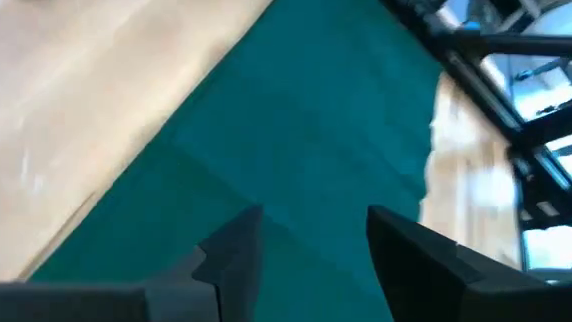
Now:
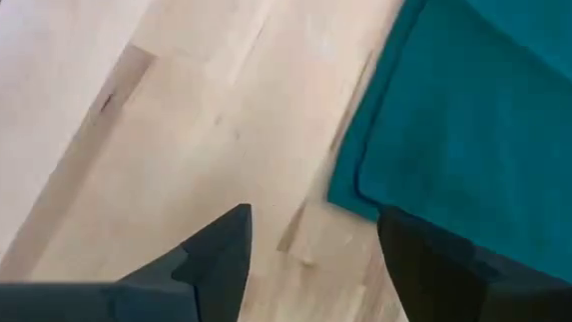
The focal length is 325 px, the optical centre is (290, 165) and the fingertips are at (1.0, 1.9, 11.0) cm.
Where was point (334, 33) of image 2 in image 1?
[54, 172]
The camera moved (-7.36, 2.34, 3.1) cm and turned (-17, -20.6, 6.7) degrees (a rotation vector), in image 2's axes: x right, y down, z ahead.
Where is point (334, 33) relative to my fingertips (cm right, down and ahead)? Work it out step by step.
Match in image 1: (54, 172)
Lens distortion: small
Without the rotation = (54, 172) rotated by (17, 20.6, -6.7) degrees = (194, 97)
Shift in x = 194 − 334 = -140 px
Pixels from centre = 194 − 290 = -96 px
Depth = (focal length × move right − pixels from centre × move ahead) ÷ shift = (325 × (-7.36) − (-96) × 3.1) ÷ (-140) = (-2392 − (-297.6)) ÷ (-140) = -2094.4 ÷ (-140) = 15.0 cm
Right of the camera = (x − centre x) × depth ÷ focal length = (334 − 290) × 15.0 ÷ 325 = 2.0 cm
Down from the camera = (y − centre y) × depth ÷ focal length = (33 − 165) × 15.0 ÷ 325 = -6.1 cm
Offset = (right, down, depth) − fingertips = (2.0, -6.1, 15.0) − (1.0, 1.9, 11.0) = (1.0, -8.0, 4.0) cm
Would the fingertips close on that exact spot? no
